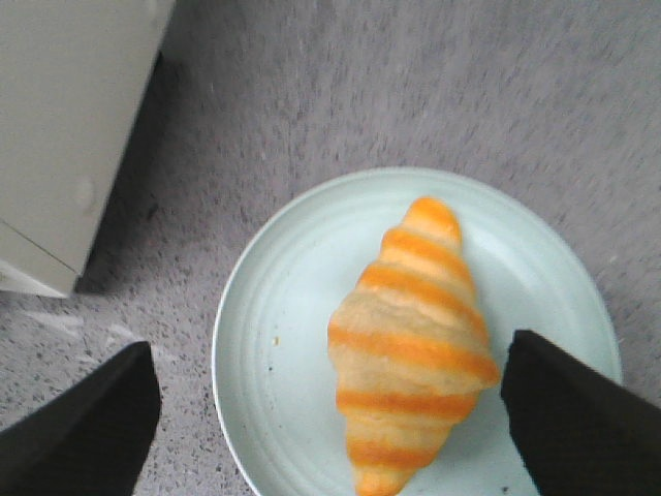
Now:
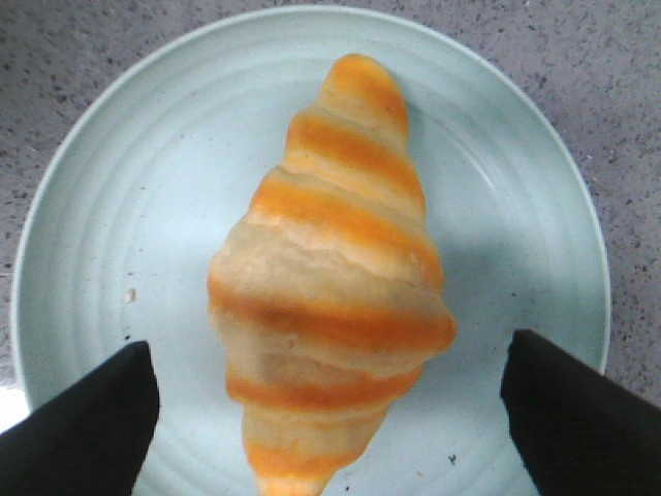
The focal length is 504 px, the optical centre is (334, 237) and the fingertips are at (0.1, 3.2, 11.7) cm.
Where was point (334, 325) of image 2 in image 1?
[411, 350]
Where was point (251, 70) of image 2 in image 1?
[360, 206]
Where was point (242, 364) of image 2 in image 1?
[349, 379]
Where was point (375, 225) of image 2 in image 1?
[438, 292]
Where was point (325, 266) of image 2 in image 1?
[406, 315]
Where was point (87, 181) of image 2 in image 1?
[258, 266]
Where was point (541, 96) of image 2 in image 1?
[562, 229]
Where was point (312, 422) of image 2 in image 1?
[396, 422]
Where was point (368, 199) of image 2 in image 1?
[434, 278]
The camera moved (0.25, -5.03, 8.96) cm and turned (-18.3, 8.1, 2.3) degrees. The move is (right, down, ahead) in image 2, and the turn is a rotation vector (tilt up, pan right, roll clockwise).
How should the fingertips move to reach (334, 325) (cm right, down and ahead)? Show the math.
Match in image 1: (411, 350)
Lens distortion: small
Without the rotation = (411, 350) rotated by (18.3, -8.1, -2.3) degrees = (339, 185)
Disparity in y = 185 - 325 = -140 px
Pixels from centre = 185 - 237 = -52 px
Depth = (focal length * move down - pixels from centre * move ahead) / disparity = (504 * (-5.03) - (-52) * 8.96) / (-140) = (-2535.12 - (-465.92)) / (-140) = -2069.2 / (-140) = 14.8 cm
Right of the camera = (x - centre x) * depth / focal length = (334 - 334) * 14.8 / 504 = 0.0 cm
Down from the camera = (y - centre y) * depth / focal length = (325 - 237) * 14.8 / 504 = 2.6 cm
Offset = (right, down, depth) - fingertips = (0.0, 2.6, 14.8) - (0.1, 3.2, 11.7) = (-0.1, -0.6, 3.1) cm
Between the fingers? no
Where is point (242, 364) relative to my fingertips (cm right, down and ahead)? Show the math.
Match in image 1: (349, 379)
Lens distortion: small
Without the rotation = (349, 379) rotated by (18.3, -8.1, -2.3) degrees = (280, 215)
Disparity in y = 215 - 364 = -149 px
Pixels from centre = 215 - 237 = -22 px
Depth = (focal length * move down - pixels from centre * move ahead) / disparity = (504 * (-5.03) - (-22) * 8.96) / (-149) = (-2535.12 - (-197.12)) / (-149) = -2338 / (-149) = 15.7 cm
Right of the camera = (x - centre x) * depth / focal length = (242 - 334) * 15.7 / 504 = -2.9 cm
Down from the camera = (y - centre y) * depth / focal length = (364 - 237) * 15.7 / 504 = 4.0 cm
Offset = (right, down, depth) - fingertips = (-2.9, 4.0, 15.7) - (0.1, 3.2, 11.7) = (-3.0, 0.8, 4.0) cm
Between the fingers? no
